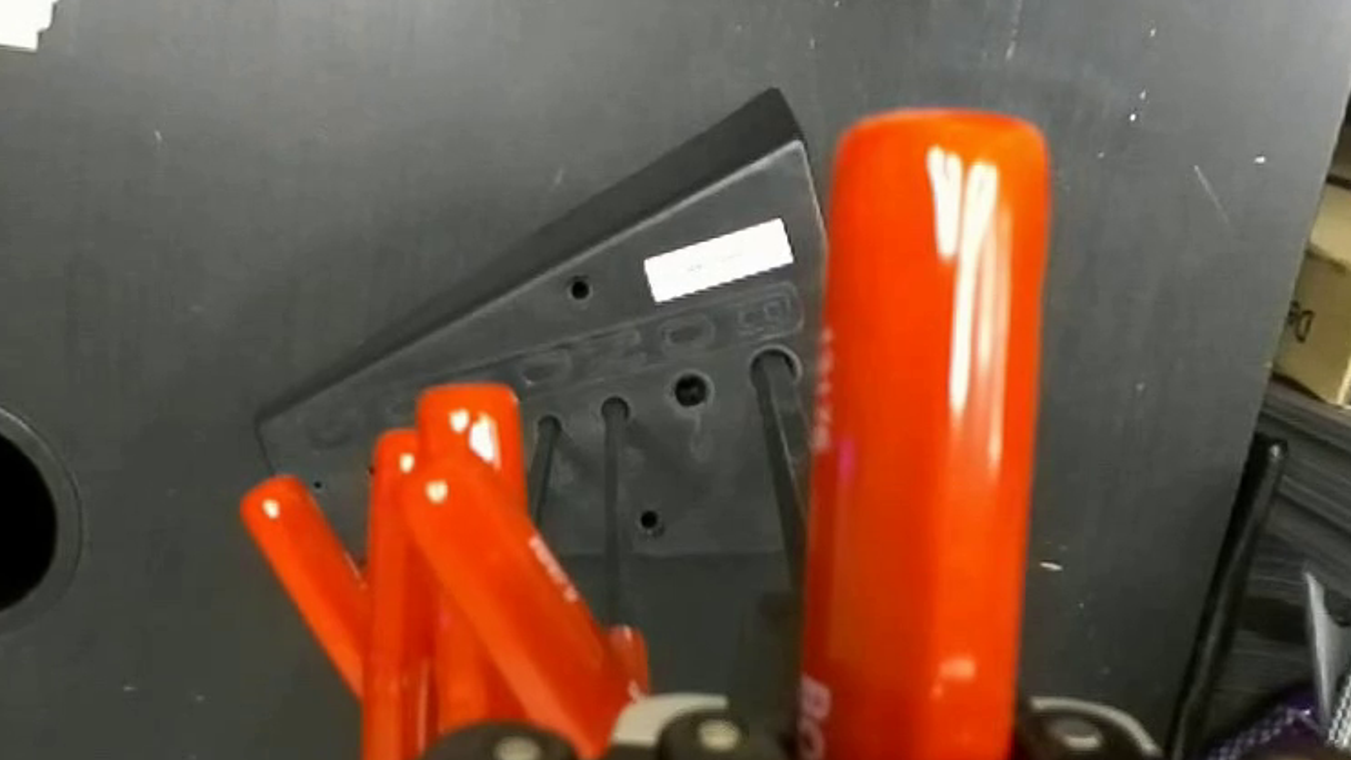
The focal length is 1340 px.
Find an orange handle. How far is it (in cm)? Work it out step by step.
Pixel: (940, 171)
Edges: (809, 526), (1025, 542)
Span in pixels = √((1025 − 809)² + (542 − 526)²) = 217 px
Actual span ≈ 2.0 cm
Distance = focal length × actual span / span in pixels = 1340 × 2.0 / 217 = 12.4 cm
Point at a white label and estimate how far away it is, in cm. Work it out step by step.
Pixel: (739, 253)
Edges: (649, 281), (788, 240)
Span in pixels = √((788 − 649)² + (281 − 240)²) = 145 px
Actual span ≈ 4.2 cm
Distance = focal length × actual span / span in pixels = 1340 × 4.2 / 145 = 38.8 cm
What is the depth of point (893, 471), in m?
0.124
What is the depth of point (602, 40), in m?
0.408
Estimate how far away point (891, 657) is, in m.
0.125
